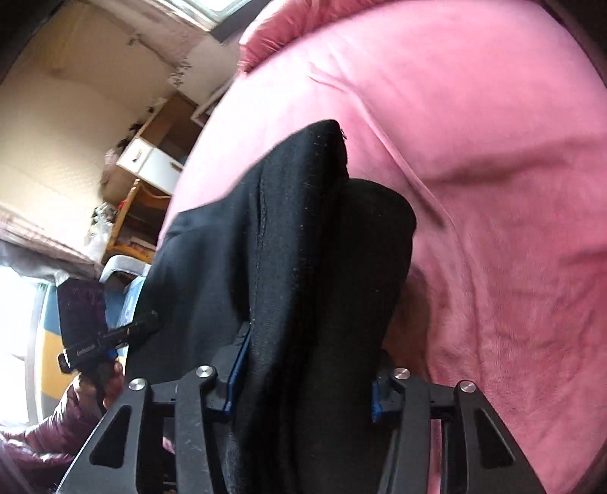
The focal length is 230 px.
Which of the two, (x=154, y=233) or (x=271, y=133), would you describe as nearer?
(x=271, y=133)

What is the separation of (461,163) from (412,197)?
51mm

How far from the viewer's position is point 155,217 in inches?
53.99

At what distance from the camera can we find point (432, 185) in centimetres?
14.4

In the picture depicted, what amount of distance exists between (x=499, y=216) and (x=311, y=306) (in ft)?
0.45

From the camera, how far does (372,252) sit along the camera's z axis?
0.10m

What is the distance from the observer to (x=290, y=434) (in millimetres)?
80

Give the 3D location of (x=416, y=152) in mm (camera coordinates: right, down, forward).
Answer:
(94, -93, 158)

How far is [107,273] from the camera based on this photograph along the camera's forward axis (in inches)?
35.27

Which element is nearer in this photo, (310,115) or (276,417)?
(276,417)

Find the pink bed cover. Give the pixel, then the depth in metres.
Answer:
[493,190], 0.116 metres

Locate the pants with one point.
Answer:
(299, 235)

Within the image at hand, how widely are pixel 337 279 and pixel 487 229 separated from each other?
0.11m

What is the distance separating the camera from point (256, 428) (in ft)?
0.25

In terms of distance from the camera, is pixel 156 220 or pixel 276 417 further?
pixel 156 220

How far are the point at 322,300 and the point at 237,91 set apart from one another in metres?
0.90

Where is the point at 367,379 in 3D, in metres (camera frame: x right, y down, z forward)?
(0.026, 0.045, 0.083)

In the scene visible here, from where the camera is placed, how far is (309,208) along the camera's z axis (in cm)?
9.7

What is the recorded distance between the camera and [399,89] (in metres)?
0.19
